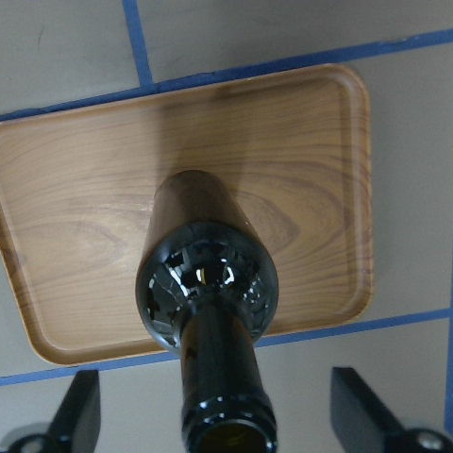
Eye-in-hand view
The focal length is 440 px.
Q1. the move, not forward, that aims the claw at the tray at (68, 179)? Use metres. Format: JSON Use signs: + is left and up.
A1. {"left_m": 0.104, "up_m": 0.074}

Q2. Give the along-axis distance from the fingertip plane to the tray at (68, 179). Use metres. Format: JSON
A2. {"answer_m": 0.206}

